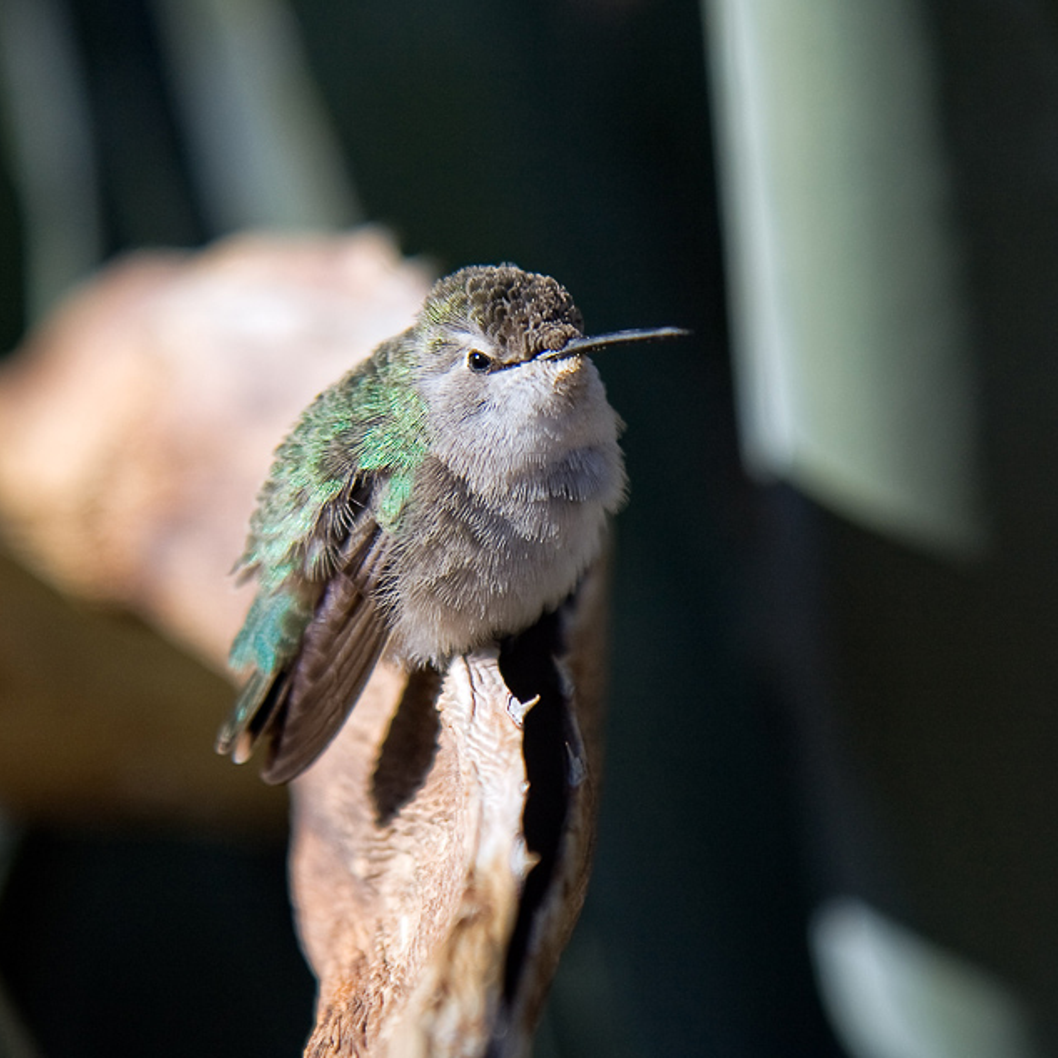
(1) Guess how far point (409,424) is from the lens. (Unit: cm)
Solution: About 24.3cm from the camera.
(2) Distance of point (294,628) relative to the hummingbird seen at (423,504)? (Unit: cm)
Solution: About 2.2cm.
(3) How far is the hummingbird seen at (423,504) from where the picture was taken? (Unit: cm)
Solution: I'd say 24.0cm.
